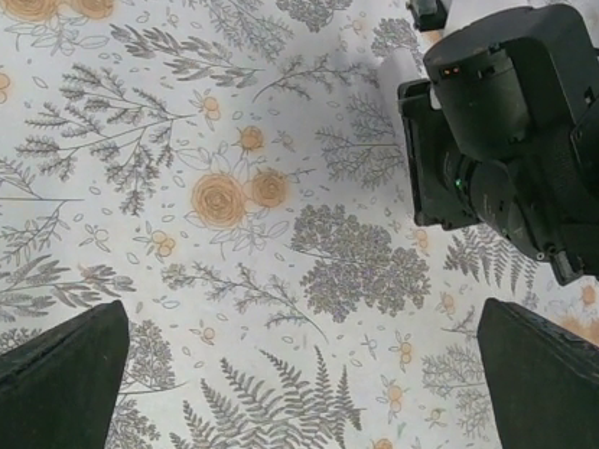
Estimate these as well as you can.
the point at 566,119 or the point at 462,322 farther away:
the point at 462,322
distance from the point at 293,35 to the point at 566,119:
11 inches
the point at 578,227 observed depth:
11 inches
